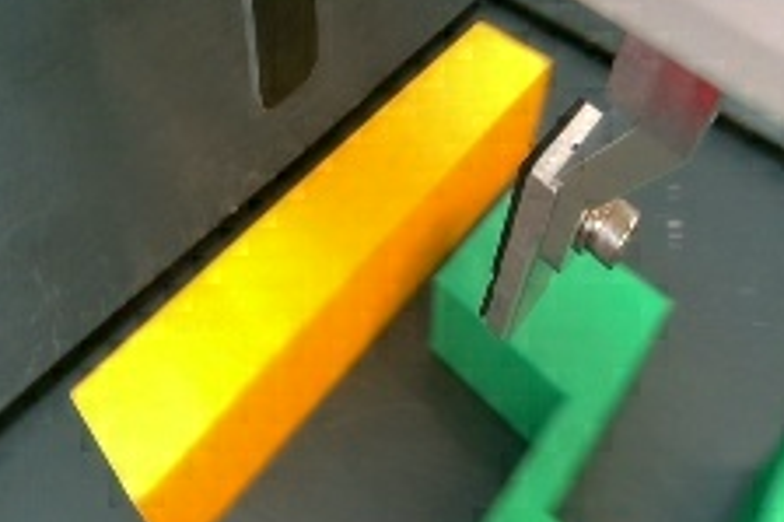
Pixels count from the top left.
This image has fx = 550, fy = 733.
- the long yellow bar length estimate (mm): 196
